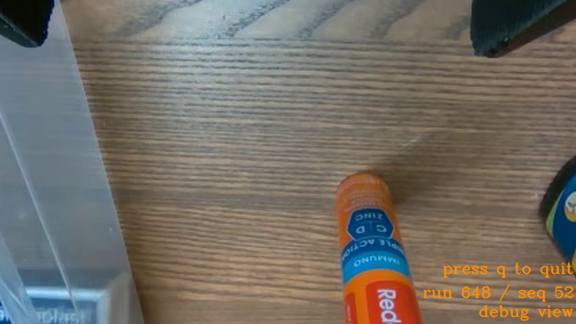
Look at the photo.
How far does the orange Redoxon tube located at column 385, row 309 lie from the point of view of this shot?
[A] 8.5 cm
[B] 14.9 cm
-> B
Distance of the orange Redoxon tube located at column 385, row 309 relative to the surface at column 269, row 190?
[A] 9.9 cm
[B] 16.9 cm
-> A
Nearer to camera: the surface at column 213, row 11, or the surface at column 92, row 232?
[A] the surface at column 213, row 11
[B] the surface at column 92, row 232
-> A
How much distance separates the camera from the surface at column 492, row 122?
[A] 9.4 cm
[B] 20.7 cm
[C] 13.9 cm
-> B
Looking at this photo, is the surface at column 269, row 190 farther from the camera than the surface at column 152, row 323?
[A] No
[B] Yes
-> A
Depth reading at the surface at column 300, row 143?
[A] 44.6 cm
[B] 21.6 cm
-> B
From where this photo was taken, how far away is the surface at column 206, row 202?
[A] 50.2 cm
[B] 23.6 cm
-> B
